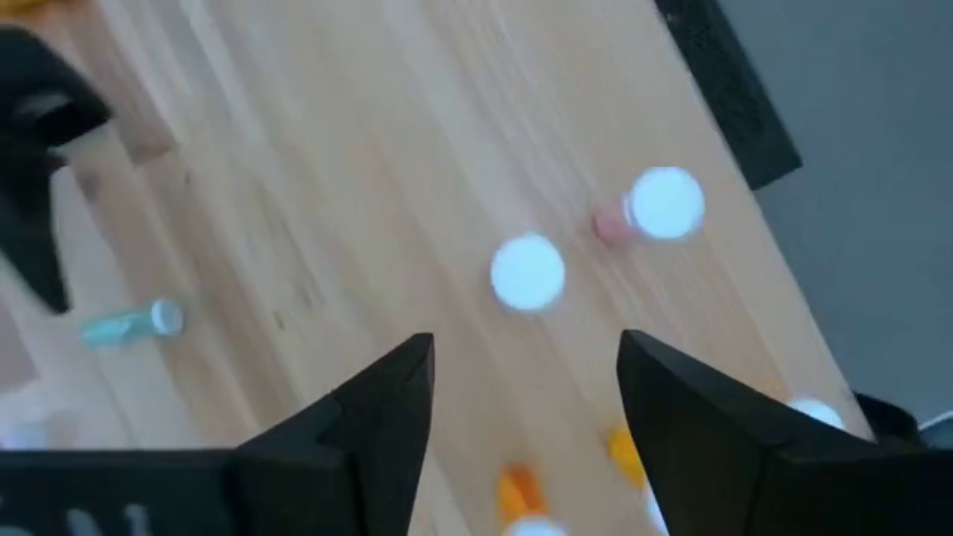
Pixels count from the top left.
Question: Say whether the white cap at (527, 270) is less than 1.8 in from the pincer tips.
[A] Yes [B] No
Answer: [B] No

